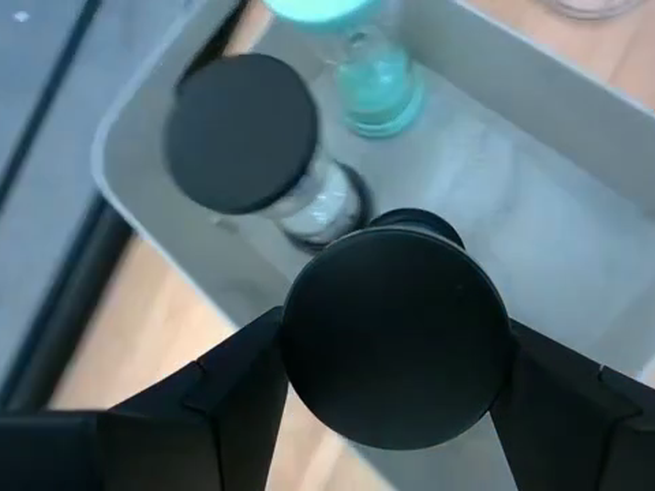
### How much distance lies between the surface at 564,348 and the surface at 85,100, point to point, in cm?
It comes to 159.6 cm.

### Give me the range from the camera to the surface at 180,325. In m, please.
I'd say 0.235 m.

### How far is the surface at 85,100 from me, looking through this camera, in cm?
138.4 cm, roughly.

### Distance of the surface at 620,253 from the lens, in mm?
Approximately 178 mm.

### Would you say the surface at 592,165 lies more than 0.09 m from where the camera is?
Yes.

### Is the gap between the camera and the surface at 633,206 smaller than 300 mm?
Yes.

